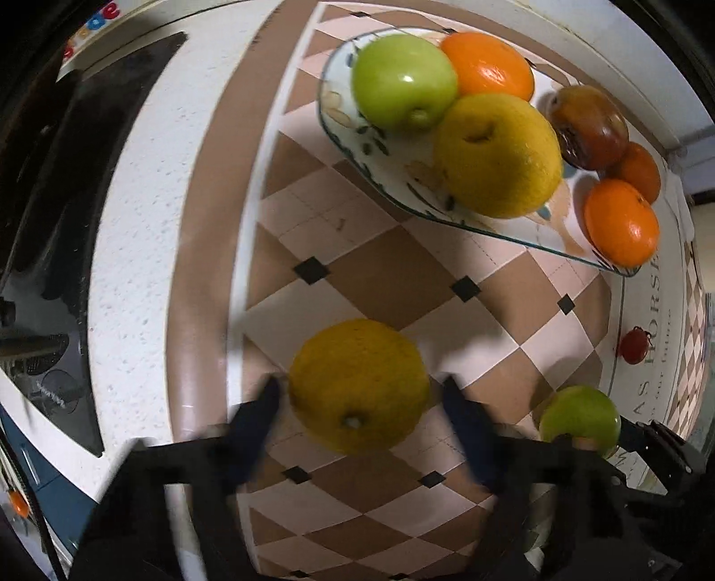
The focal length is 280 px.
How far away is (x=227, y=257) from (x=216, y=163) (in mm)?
61

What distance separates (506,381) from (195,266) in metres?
0.195

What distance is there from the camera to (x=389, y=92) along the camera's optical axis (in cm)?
9.3

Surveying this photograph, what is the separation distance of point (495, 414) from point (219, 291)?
0.585 ft

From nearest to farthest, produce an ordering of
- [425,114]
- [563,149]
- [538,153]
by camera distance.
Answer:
[538,153] < [425,114] < [563,149]

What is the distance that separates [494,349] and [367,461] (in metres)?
0.099

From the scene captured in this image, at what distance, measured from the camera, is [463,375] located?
0.474 ft

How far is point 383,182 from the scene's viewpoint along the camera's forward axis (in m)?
0.114

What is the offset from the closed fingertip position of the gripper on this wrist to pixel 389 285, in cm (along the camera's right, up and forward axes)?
(1.6, 4.4, 1.0)

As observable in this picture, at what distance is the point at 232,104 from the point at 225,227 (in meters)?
0.092

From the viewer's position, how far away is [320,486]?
13.9 cm

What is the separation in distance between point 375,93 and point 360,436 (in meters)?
0.143

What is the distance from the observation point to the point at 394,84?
0.298 ft

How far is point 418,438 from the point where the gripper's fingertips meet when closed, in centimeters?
5.7

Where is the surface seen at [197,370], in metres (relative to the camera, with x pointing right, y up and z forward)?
(-0.093, -0.038, 0.134)

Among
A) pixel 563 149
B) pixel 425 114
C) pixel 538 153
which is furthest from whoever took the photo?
pixel 563 149

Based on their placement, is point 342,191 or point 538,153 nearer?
point 538,153

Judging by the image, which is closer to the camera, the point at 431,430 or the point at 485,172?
the point at 485,172

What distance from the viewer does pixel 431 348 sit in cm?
14.3

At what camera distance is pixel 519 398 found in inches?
5.80

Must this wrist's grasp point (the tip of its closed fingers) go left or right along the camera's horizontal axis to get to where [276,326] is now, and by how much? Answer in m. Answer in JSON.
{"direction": "left", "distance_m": 0.043}

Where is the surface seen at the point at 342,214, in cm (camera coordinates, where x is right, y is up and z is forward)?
(-0.9, 4.7, 13.9)

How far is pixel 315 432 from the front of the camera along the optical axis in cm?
10.0

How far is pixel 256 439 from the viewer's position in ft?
0.243

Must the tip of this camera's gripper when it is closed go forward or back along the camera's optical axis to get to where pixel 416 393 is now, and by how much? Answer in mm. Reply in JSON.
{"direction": "back", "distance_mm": 32}

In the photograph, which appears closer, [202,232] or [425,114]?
[425,114]

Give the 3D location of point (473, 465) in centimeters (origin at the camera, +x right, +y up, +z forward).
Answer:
(3.5, -5.0, 6.9)
